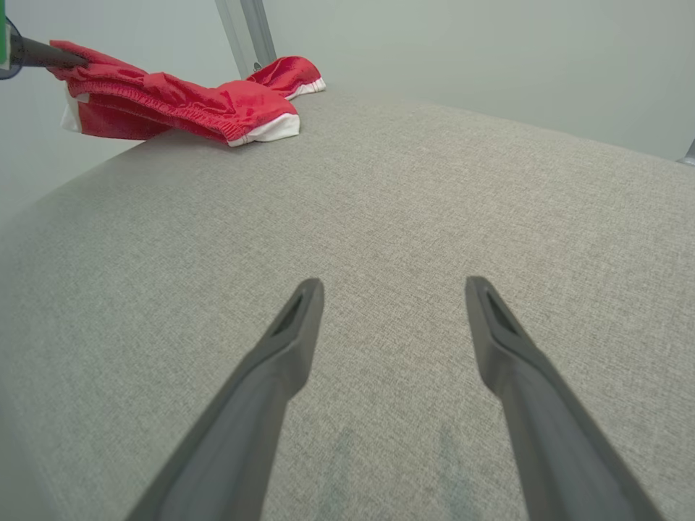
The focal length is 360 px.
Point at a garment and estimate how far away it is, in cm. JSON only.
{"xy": [193, 101], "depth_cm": 39.0}
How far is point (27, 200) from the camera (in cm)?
60.8
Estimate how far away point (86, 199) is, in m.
0.356
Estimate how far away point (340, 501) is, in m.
0.159
